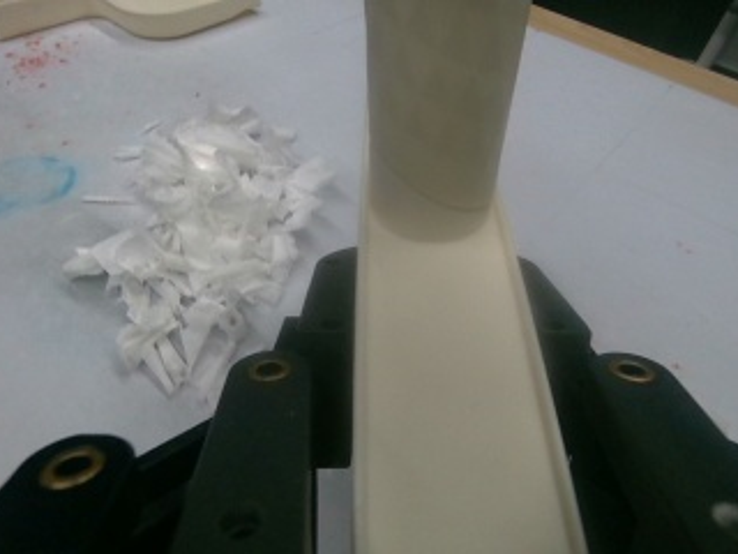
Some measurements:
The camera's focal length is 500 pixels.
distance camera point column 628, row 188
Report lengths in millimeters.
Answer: 291 millimeters
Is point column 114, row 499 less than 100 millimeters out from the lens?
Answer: yes
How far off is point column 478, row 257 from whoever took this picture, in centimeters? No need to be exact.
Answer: 9 centimeters
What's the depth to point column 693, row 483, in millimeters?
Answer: 52 millimeters
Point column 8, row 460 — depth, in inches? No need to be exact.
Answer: 7 inches
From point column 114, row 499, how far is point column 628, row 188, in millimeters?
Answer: 308 millimeters
